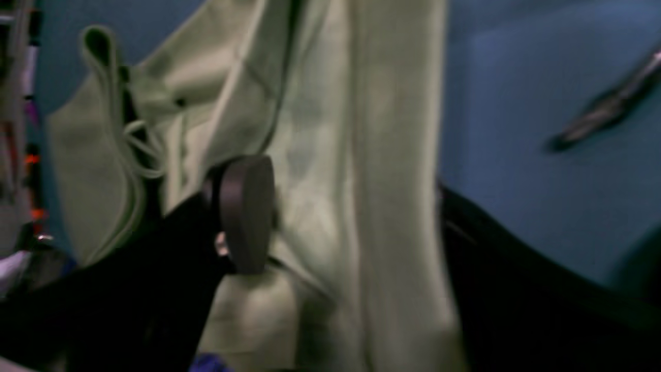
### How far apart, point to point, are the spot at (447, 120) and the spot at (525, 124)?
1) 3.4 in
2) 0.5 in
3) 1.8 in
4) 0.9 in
4) 0.9 in

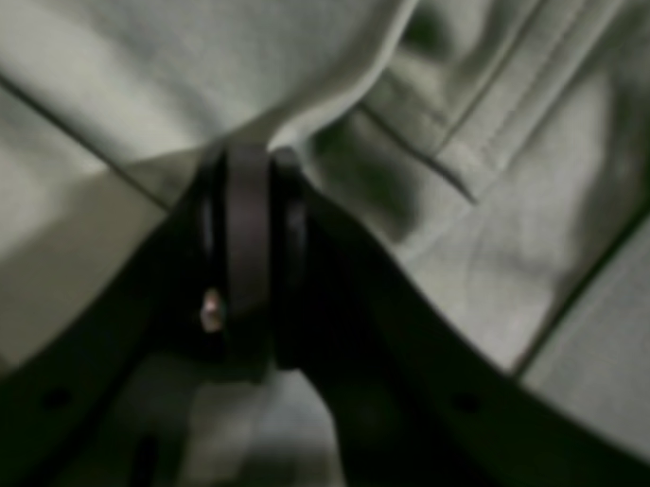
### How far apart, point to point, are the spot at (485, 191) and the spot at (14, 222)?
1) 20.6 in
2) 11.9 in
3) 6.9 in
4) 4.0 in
4) 4.0 in

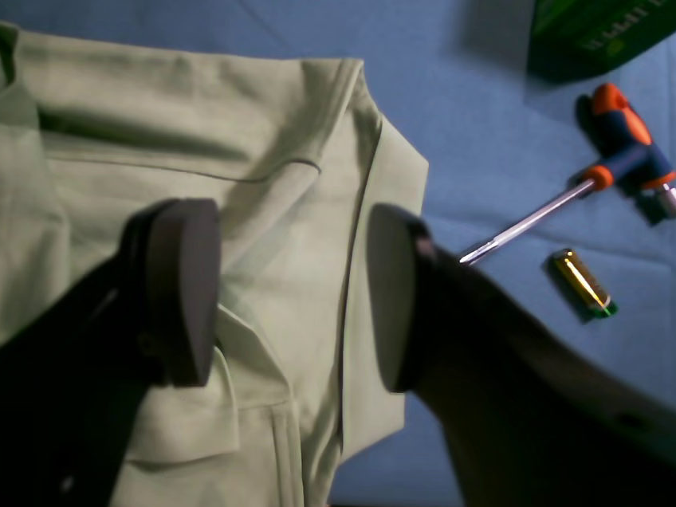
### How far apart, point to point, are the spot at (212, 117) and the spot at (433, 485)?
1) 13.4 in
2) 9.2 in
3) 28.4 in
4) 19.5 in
2) 9.2 in

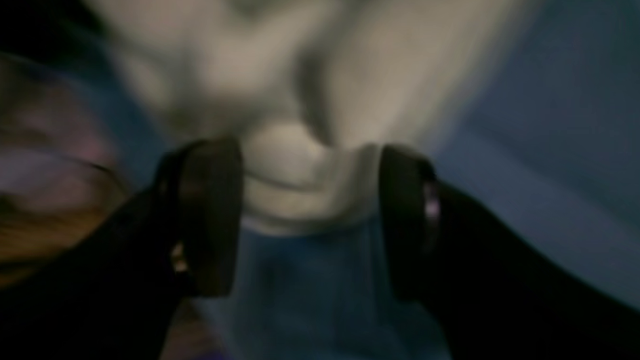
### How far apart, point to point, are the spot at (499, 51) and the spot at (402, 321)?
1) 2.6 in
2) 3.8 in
2) 3.8 in

